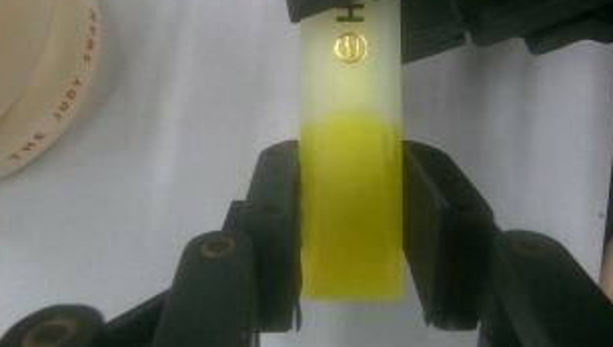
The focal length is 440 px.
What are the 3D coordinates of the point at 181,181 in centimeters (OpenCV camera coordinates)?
(-4.5, 0.3, 15.7)

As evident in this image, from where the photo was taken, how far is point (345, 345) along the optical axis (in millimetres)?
159

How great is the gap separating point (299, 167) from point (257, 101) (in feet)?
0.260

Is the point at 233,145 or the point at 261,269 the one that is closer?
the point at 261,269

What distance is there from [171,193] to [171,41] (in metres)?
0.057

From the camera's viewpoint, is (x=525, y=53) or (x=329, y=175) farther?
(x=525, y=53)

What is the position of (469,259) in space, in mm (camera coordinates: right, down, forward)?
(27, 14, 72)

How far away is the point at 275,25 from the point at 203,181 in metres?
0.066

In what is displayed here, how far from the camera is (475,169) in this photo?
0.556ft

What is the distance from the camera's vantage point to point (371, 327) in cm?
16.0

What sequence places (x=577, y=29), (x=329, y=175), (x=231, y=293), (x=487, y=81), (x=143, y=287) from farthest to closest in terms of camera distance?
(x=487, y=81) → (x=143, y=287) → (x=577, y=29) → (x=329, y=175) → (x=231, y=293)

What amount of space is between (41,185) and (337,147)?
0.390 ft

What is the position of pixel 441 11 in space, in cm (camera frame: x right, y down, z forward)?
(3.6, -4.3, 11.2)

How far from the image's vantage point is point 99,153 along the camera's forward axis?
0.154 meters

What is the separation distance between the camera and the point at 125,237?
0.153 m

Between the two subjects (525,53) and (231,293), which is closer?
(231,293)

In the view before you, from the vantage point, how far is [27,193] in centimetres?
15.0

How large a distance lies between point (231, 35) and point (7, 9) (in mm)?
78

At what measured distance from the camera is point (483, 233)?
0.234 feet

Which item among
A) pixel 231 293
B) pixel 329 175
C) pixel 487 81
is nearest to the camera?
pixel 231 293

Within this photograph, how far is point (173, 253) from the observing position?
154 millimetres

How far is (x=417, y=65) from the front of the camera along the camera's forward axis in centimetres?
17.0

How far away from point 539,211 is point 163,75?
15.4 cm
